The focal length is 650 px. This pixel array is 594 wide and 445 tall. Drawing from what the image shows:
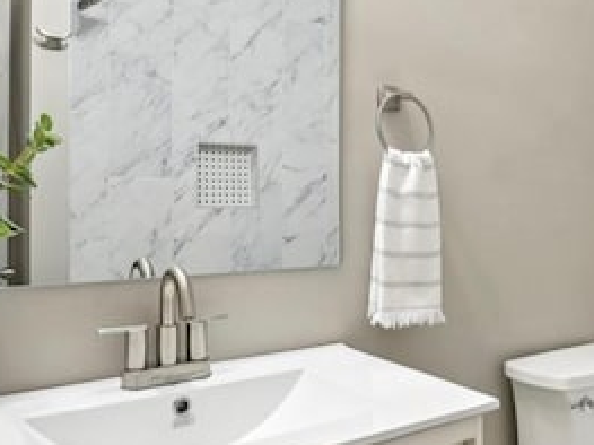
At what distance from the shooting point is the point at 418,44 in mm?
1527

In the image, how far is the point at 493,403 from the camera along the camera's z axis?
40.2 inches

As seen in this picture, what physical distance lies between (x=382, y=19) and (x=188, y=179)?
58cm

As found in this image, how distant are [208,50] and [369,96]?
37 cm

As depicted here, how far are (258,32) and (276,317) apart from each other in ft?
1.92

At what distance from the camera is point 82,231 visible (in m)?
1.22

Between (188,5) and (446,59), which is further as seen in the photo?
(446,59)

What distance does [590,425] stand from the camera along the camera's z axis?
4.93ft

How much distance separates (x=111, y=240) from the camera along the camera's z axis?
4.07 feet

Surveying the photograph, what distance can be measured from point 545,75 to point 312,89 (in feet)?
2.40

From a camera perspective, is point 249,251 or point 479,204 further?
point 479,204

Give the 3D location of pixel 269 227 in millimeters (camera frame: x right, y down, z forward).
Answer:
(-47, 9, 1372)

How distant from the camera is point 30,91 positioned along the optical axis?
3.90 feet

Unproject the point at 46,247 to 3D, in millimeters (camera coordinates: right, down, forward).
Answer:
(-410, 41, 1189)

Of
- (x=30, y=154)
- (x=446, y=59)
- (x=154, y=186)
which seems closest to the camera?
(x=30, y=154)

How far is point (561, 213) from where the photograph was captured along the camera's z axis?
175cm

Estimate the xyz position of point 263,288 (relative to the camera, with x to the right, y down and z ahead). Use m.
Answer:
(-0.06, 0.13, 1.36)

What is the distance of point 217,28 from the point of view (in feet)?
4.35

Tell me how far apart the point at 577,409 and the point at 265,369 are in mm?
786

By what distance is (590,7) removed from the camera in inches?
71.0

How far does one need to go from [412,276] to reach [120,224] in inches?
23.1

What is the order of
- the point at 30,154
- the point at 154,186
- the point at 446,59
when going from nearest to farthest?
the point at 30,154, the point at 154,186, the point at 446,59
